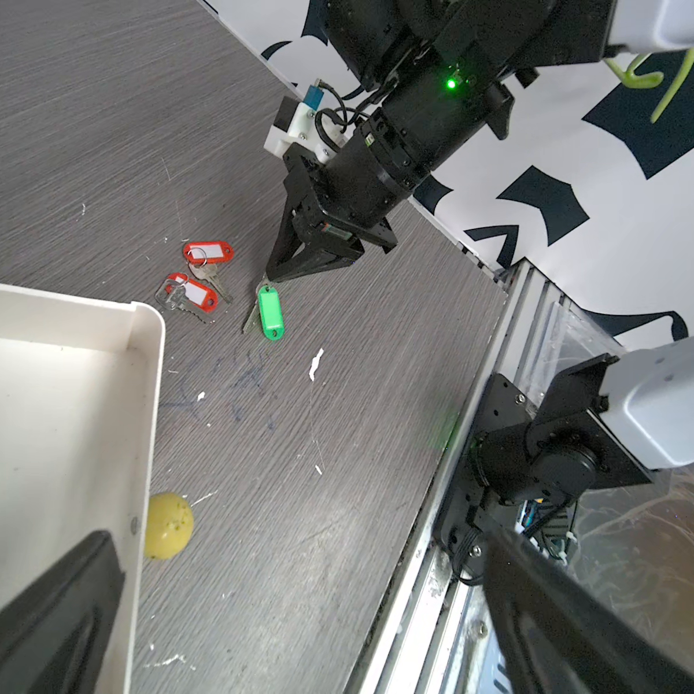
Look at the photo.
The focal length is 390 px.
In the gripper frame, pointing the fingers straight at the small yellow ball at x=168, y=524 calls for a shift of 2.3 inches left and 2.7 inches down.
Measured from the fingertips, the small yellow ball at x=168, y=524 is 4.3 inches away.
